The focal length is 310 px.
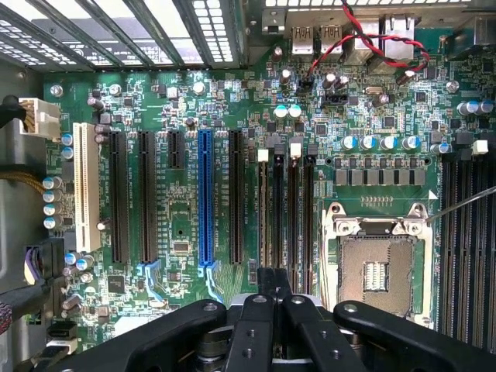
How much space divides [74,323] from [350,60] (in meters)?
0.263

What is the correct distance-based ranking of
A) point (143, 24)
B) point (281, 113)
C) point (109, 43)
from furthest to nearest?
point (281, 113) > point (109, 43) > point (143, 24)

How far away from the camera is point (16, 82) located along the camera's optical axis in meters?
0.198

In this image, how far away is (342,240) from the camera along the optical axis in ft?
0.676

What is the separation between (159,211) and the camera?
0.214m

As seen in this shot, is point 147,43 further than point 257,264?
No

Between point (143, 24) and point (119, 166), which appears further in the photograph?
point (119, 166)

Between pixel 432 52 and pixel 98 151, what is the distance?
9.29 inches

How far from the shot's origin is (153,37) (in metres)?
0.162

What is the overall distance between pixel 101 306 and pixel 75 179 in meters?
0.093

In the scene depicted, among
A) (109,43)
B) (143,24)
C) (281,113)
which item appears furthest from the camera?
(281,113)

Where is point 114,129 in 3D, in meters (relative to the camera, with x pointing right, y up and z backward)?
(-0.093, 0.042, -0.211)

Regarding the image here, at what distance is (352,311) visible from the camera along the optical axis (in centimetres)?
10.2

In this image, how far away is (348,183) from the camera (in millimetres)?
206

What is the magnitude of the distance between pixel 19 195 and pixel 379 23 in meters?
0.250

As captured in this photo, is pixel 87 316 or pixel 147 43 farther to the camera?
pixel 87 316

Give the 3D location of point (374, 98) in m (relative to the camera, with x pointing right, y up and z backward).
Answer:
(0.085, 0.061, -0.203)

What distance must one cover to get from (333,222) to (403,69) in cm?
11.2

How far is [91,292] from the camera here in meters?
0.218

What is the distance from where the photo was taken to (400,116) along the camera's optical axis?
0.671ft

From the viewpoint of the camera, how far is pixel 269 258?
20.9cm

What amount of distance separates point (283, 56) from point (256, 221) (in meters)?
0.114

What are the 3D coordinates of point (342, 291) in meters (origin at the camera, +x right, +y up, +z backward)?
(0.065, -0.070, -0.209)
